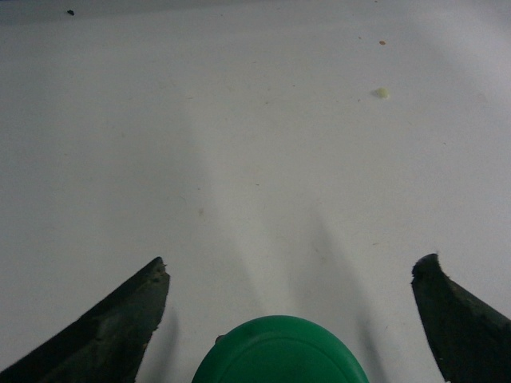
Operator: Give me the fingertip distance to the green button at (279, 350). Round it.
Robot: ~3 cm
